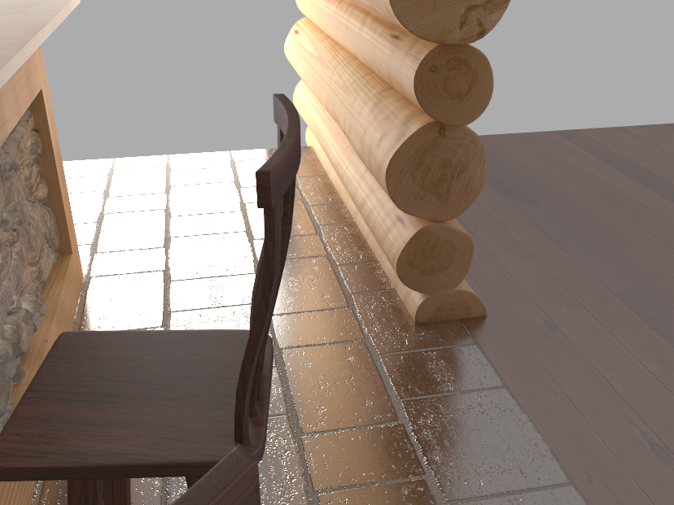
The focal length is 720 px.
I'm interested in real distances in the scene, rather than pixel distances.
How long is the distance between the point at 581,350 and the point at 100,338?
2096 millimetres

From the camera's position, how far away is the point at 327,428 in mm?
2470

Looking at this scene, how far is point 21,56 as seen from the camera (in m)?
1.99

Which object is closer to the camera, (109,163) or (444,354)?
(444,354)

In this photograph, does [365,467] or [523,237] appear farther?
[523,237]

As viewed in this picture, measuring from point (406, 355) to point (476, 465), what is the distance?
2.16ft

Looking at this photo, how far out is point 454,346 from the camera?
2.94 meters

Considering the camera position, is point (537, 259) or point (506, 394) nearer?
point (506, 394)

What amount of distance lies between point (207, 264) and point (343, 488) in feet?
5.56

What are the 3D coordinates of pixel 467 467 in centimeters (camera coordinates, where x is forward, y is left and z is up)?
(229, -42, -69)

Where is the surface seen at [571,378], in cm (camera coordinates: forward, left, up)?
(273, -89, -48)

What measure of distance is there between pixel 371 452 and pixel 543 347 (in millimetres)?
960

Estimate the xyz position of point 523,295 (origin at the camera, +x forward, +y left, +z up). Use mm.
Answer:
(3319, -860, -199)

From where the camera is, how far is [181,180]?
4.73m

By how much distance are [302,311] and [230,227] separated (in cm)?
104

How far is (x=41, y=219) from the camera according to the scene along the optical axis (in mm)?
2883

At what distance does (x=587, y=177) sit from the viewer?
15.6 feet

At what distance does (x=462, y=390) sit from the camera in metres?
2.66

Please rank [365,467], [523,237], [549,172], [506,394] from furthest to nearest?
[549,172] > [523,237] > [506,394] > [365,467]

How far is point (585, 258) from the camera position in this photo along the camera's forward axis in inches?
145

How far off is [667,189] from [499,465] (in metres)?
2.96

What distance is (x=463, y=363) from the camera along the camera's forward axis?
282 centimetres

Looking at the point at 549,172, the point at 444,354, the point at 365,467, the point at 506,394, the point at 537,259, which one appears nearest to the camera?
the point at 365,467
